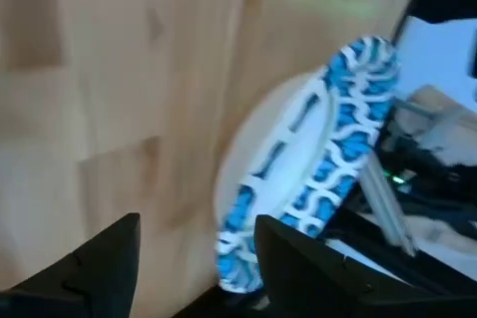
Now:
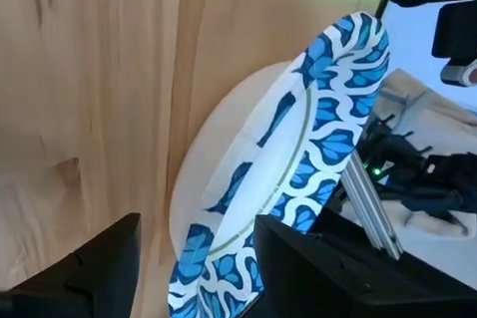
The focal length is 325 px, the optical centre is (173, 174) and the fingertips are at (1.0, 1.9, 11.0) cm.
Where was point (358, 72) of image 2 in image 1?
[373, 82]
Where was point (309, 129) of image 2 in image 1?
[331, 130]
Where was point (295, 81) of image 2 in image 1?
[320, 85]
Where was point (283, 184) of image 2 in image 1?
[307, 178]
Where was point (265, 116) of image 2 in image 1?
[296, 110]
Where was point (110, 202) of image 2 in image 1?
[174, 174]
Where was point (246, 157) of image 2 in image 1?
[280, 138]
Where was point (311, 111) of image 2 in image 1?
[333, 114]
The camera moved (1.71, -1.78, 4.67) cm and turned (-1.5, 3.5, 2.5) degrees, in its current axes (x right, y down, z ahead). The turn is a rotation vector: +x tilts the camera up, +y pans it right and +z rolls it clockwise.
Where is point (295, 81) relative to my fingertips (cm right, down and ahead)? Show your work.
In image 1: (320, 85)
Lens distortion: small
Corrected for the turn = (320, 85) rotated by (1.5, -3.5, -2.5) degrees = (294, 72)
Shift in y = 72 - 81 = -9 px, too small to triangulate
Estimated depth: about 12.2 cm
Right of the camera = (x - centre x) * depth / focal length = (295 - 173) * 12.2 / 325 = 4.6 cm
Down from the camera = (y - centre y) * depth / focal length = (81 - 174) * 12.2 / 325 = -3.5 cm
From the fingertips = (right, down, depth) - fingertips = (4.6, -3.5, 12.2) - (1.0, 1.9, 11.0) = (3.6, -5.4, 1.2) cm
Would closing now pinch that exact spot? no
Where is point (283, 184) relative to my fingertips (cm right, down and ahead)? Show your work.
In image 1: (307, 178)
Lens distortion: small
Corrected for the turn = (307, 178) rotated by (1.5, -3.5, -2.5) degrees = (284, 164)
Shift in y = 164 - 184 = -20 px
Pixels from centre = 164 - 174 = -10 px
Depth = (focal length * move down - pixels from centre * move ahead) / shift = (325 * (-1.78) - (-10) * 4.67) / (-20) = (-578.5 - (-46.7)) / (-20) = -531.8 / (-20) = 26.6 cm
Right of the camera = (x - centre x) * depth / focal length = (283 - 173) * 26.6 / 325 = 9.0 cm
Down from the camera = (y - centre y) * depth / focal length = (184 - 174) * 26.6 / 325 = 0.8 cm
From the fingertips = (right, down, depth) - fingertips = (9.0, 0.8, 26.6) - (1.0, 1.9, 11.0) = (8.0, -1.1, 15.6) cm
Would closing now pinch that exact spot? no
